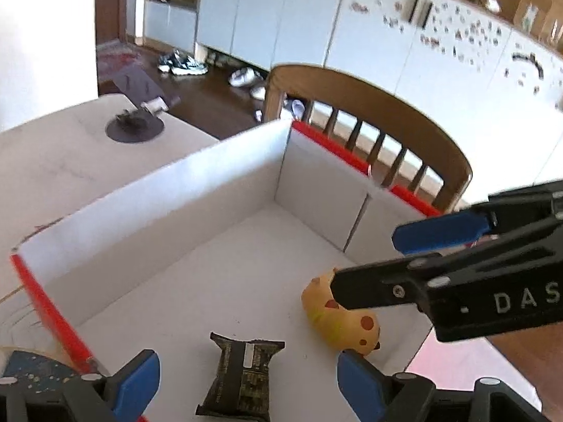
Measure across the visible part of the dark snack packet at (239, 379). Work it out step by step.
Physical size: about 5.7 cm
Endpoints: (234, 418), (245, 340)
Size in the image = sqrt((245 - 234)^2 + (418 - 340)^2) = 79 px
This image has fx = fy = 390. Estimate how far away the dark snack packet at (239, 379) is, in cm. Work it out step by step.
Depth = focal length * physical size / size in the image = 390 * 5.7 / 79 = 28.1 cm
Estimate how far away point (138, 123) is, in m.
0.506
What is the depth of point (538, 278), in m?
0.085
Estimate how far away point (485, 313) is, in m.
0.098
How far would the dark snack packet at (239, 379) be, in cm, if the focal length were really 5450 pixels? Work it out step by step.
Depth = focal length * physical size / size in the image = 5450 * 5.7 / 79 = 393.2 cm
